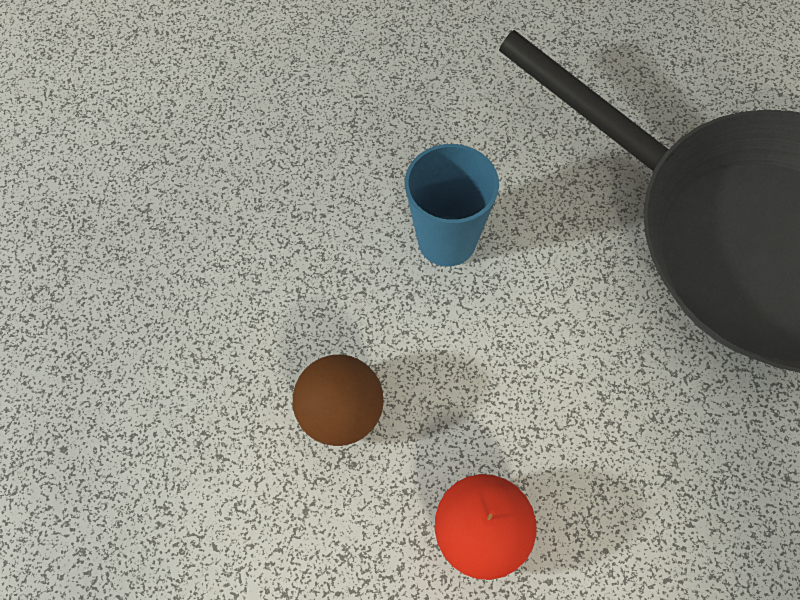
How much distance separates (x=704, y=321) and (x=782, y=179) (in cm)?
16.3

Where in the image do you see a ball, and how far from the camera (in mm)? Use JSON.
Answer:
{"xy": [337, 400], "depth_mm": 525}

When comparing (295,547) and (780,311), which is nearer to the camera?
(295,547)

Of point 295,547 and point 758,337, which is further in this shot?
point 758,337

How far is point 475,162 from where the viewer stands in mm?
590

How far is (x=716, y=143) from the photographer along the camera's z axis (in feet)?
2.15

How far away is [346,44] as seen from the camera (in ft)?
2.45

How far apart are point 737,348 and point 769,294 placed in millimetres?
92

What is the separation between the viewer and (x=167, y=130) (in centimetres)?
70.6

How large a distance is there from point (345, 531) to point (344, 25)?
0.49 metres

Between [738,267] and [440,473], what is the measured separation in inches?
11.90

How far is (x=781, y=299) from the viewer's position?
2.030 feet

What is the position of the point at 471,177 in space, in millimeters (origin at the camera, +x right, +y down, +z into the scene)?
(57, -97, 606)

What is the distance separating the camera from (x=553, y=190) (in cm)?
67.1

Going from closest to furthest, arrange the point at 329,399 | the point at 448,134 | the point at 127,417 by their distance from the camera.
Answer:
the point at 329,399, the point at 127,417, the point at 448,134

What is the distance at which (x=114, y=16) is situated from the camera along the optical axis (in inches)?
30.23

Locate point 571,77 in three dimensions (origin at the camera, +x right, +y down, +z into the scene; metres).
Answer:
(0.145, -0.188, 0.644)

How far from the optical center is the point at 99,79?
734 mm
